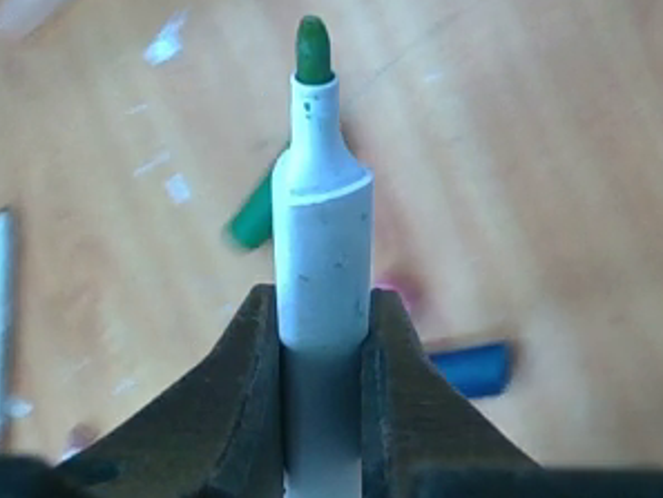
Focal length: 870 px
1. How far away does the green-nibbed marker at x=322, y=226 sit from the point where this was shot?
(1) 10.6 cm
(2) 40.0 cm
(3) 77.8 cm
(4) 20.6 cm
1
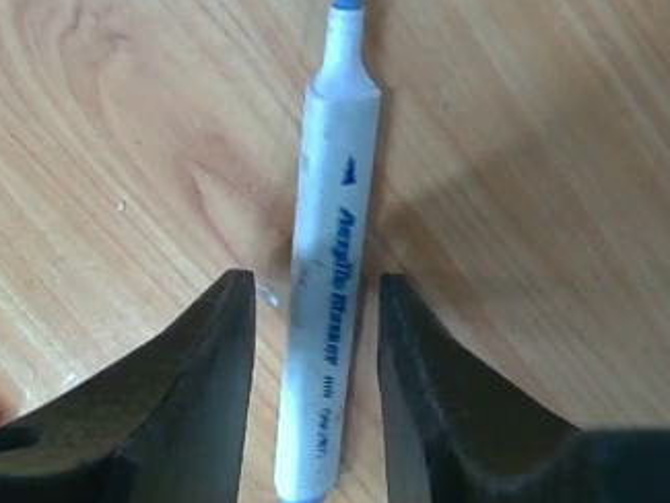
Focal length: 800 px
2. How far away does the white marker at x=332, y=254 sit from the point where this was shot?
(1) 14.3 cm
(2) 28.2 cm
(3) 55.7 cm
1
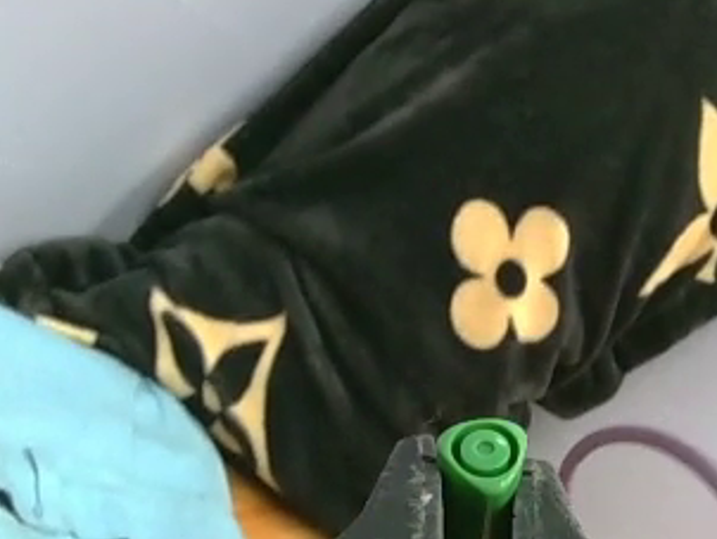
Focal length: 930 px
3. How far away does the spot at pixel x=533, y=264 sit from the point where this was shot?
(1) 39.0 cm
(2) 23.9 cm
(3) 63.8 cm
3
